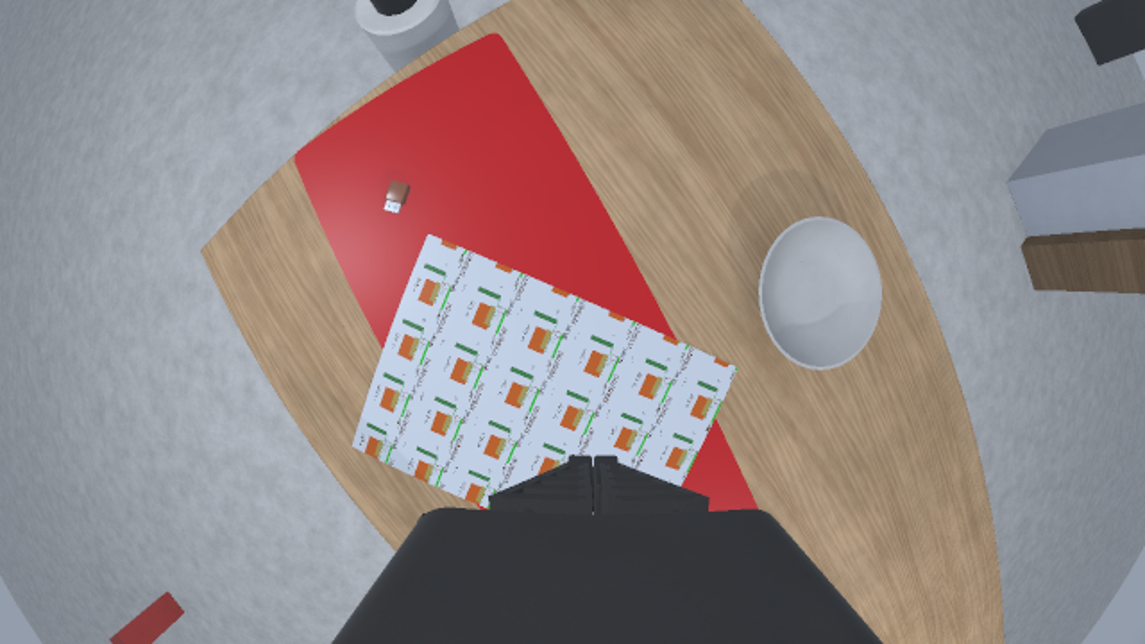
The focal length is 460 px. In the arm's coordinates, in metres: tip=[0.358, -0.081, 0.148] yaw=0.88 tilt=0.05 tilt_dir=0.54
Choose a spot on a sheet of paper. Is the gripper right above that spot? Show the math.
Sheet of paper: at (528, 381)
Going straight down, the gripper lands at: (572, 367)
Offset right in the image ≈ -0.037 m
Offset up in the image ≈ -0.012 m
Image right, in the arm's axes = (cos(yaw), sin(yaw)) = (cos(0.88), sin(0.88)) = (0.637, 0.771)
Image up, in the arm's axes = (-sin(yaw), cos(yaw)) = (-0.771, 0.637)
Move = offset right × image right + offset up × image up = -0.037 × (0.637, 0.771) + (-0.012) × (-0.771, 0.637) = (-0.014, -0.036) m
Target = tip + move = (0.358, -0.081) + (-0.014, -0.036) = (0.344, -0.117) m
Length of the move = √((-0.014)² + (-0.036)²) = 0.039 m
Lined up (within 0.02 m)? 0.039 ≥ 0.02, so no
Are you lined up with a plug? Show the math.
Plug: at (396, 195)
Going straight down, the gripper lands at: (572, 367)
Offset right in the image ≈ -0.154 m
Offset up in the image ≈ 0.145 m
Image right, in the arm's axes = (cos(yaw), sin(yaw)) = (cos(0.88), sin(0.88)) = (0.637, 0.771)
Image up, in the arm's axes = (-sin(yaw), cos(yaw)) = (-0.771, 0.637)
Move = offset right × image right + offset up × image up = -0.154 × (0.637, 0.771) + 0.145 × (-0.771, 0.637) = (-0.210, -0.026) m
Target = tip + move = (0.358, -0.081) + (-0.210, -0.026) = (0.148, -0.107) m
Length of the move = √((-0.210)² + (-0.026)²) = 0.212 m
Lined up (within 0.02 m)? 0.212 ≥ 0.02, so no
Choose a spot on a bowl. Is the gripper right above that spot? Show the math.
Bowl: at (820, 292)
Going straight down, the gripper lands at: (572, 367)
Offset right in the image ≈ 0.233 m
Offset up in the image ≈ 0.070 m
Image right, in the arm's axes = (cos(yaw), sin(yaw)) = (cos(0.88), sin(0.88)) = (0.637, 0.771)
Image up, in the arm's axes = (-sin(yaw), cos(yaw)) = (-0.771, 0.637)
Move = offset right × image right + offset up × image up = 0.233 × (0.637, 0.771) + 0.070 × (-0.771, 0.637) = (0.094, 0.224) m
Target = tip + move = (0.358, -0.081) + (0.094, 0.224) = (0.452, 0.143) m
Length of the move = √(0.094² + 0.224²) = 0.243 m
Lined up (within 0.02 m)? 0.243 ≥ 0.02, so no
